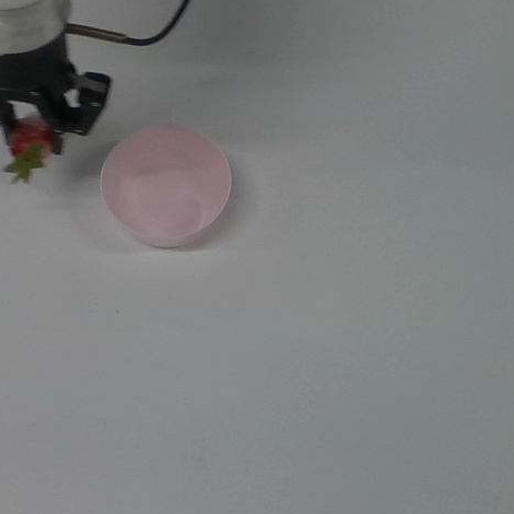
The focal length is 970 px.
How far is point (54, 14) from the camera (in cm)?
66.2
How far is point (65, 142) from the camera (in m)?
0.84
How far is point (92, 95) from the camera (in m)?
0.77
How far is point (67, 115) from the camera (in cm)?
81.0
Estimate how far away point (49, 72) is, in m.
0.72
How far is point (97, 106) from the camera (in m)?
0.77
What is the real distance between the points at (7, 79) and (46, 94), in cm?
5.9
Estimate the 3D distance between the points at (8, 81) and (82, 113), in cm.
8.5
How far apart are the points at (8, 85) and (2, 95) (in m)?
0.05
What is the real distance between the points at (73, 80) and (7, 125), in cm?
9.4
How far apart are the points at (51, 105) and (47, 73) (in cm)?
6.0
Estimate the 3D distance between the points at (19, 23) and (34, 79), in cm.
7.6
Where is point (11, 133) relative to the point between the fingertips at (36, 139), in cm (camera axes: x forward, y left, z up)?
-1.4, 1.9, 0.3
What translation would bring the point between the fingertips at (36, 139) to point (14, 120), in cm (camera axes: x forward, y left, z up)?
-1.0, 1.7, 1.5
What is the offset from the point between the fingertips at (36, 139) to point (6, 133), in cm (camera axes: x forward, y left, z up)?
-2.3, 2.1, 0.3
